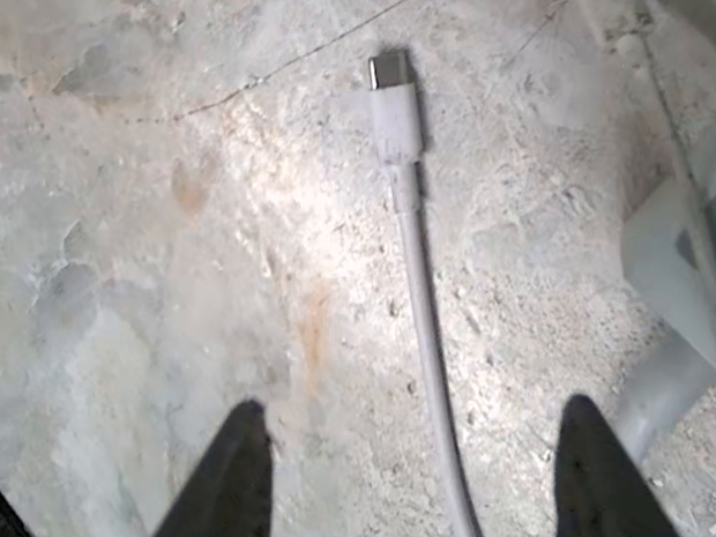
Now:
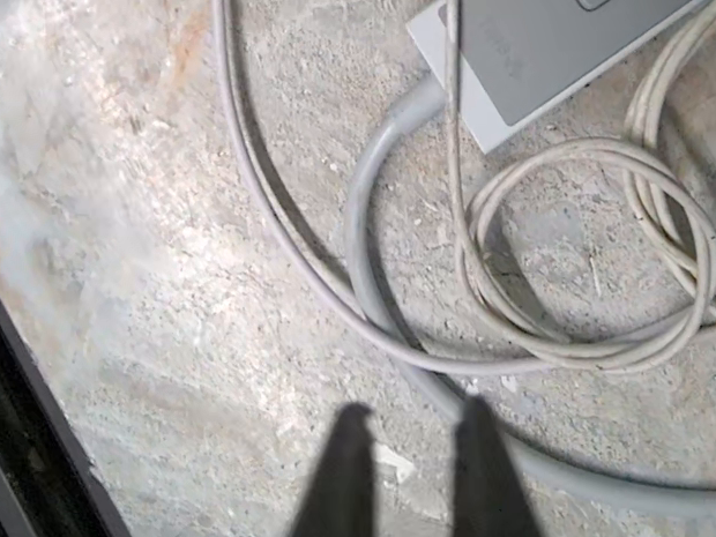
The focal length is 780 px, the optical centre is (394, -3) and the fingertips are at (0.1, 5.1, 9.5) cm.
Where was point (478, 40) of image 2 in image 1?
out of view
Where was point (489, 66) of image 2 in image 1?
out of view
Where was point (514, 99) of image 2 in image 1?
out of view
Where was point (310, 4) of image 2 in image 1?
[466, 228]
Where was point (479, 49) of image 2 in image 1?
out of view
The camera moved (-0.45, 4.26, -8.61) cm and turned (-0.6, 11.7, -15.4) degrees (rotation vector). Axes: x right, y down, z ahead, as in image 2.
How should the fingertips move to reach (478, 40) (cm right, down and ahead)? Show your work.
In image 1: out of view, so can't triangulate
Depth by eye ≈ 22.8 cm
Right of the camera = (x - centre x) · depth / focal length = (478 - 394) · 22.8 / 780 = 2.5 cm
Down from the camera = (y - centre y) · depth / focal length = (40 - (-3)) · 22.8 / 780 = 1.3 cm
From the fingertips = (right, down, depth) - fingertips = (2.5, 1.3, 22.8) - (0.1, 5.1, 9.5) = (2.4, -3.8, 13.3) cm
If I closed now, would that point be between the fingertips? no
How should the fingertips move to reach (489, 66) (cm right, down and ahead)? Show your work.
In image 1: out of view, so can't triangulate
Depth by eye ≈ 22.8 cm
Right of the camera = (x - centre x) · depth / focal length = (489 - 394) · 22.8 / 780 = 2.8 cm
Down from the camera = (y - centre y) · depth / focal length = (66 - (-3)) · 22.8 / 780 = 2.0 cm
From the fingertips = (right, down, depth) - fingertips = (2.8, 2.0, 22.8) - (0.1, 5.1, 9.5) = (2.7, -3.1, 13.3) cm
If I closed now, would that point be between the fingertips? no
